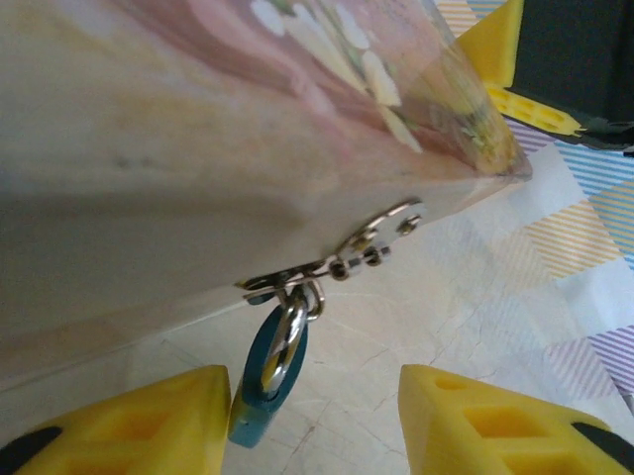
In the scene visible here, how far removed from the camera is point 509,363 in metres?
0.271

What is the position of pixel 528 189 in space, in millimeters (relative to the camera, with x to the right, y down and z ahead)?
(311, -71, 553)

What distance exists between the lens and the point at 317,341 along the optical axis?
0.148 metres

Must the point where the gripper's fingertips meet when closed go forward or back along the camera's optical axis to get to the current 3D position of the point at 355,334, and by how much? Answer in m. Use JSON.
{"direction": "forward", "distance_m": 0.073}

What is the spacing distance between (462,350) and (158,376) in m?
0.185

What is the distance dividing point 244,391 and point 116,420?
0.081 ft

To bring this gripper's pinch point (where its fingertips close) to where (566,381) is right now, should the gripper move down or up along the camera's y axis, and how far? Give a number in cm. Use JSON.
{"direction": "down", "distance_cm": 9.3}

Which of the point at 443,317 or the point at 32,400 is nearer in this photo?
the point at 32,400

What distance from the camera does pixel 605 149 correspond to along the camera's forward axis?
171 millimetres

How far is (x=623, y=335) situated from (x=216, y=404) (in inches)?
24.67

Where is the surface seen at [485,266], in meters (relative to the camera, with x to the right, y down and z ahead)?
(0.147, 0.023, 0.327)

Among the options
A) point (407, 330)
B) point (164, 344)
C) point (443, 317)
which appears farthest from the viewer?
point (443, 317)

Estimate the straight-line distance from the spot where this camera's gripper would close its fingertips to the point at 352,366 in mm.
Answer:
67

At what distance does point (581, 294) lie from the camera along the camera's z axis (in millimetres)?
537

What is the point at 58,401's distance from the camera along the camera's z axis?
84 millimetres

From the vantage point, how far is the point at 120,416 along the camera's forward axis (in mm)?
69

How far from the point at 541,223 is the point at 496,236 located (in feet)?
0.688

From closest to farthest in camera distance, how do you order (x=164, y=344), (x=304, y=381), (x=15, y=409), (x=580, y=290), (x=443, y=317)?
1. (x=15, y=409)
2. (x=164, y=344)
3. (x=304, y=381)
4. (x=443, y=317)
5. (x=580, y=290)

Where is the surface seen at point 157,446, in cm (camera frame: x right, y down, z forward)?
(-2.3, 3.1, 5.8)

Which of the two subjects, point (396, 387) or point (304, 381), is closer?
point (304, 381)

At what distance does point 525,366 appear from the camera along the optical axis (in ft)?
0.954

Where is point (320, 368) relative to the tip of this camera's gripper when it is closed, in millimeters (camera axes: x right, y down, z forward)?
(3, 13, 50)

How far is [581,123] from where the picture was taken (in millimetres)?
149

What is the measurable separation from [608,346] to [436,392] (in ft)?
1.997

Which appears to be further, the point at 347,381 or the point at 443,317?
the point at 443,317

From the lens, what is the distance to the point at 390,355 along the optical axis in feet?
0.583
